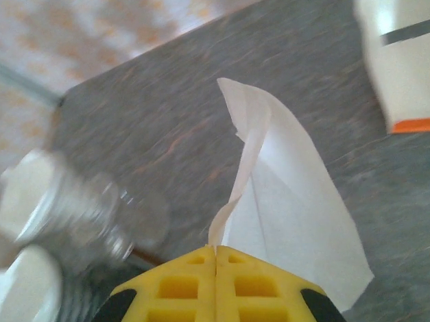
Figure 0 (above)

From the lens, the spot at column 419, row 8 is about 32cm away.
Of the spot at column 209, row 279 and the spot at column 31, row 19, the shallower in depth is the spot at column 209, row 279.
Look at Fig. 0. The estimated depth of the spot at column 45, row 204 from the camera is 27cm.
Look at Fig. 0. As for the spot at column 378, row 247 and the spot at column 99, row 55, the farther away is the spot at column 99, row 55.
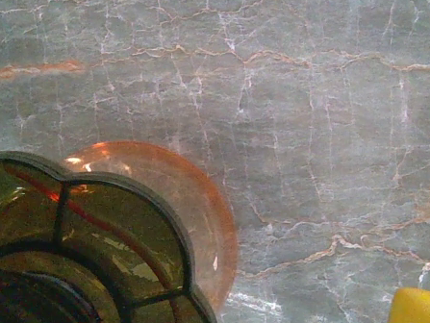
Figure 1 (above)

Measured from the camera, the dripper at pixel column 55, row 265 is 10cm away.
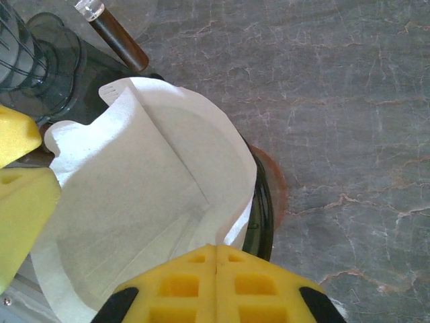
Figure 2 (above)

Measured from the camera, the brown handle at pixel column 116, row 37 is 24cm away.
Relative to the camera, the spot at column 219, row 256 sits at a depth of 8cm.
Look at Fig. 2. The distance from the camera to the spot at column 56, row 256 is 12cm.
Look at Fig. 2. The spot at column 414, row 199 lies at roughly 22cm from the camera.
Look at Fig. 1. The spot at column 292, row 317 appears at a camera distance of 19cm.
